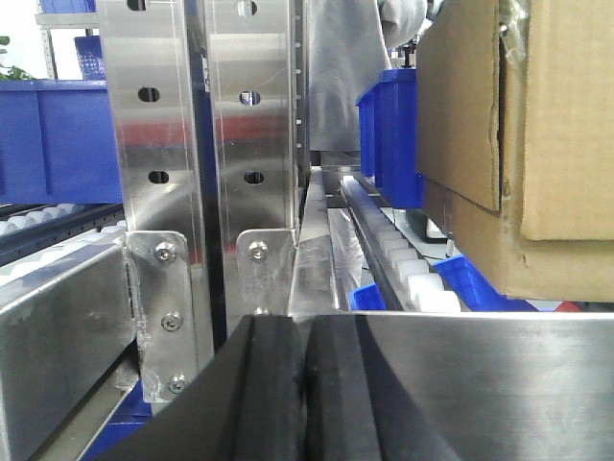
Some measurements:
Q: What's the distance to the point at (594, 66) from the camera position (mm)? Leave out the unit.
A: 225
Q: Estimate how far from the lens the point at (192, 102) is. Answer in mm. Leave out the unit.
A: 275
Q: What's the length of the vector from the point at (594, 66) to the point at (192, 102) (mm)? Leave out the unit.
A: 207
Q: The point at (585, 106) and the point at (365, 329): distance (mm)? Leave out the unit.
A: 193
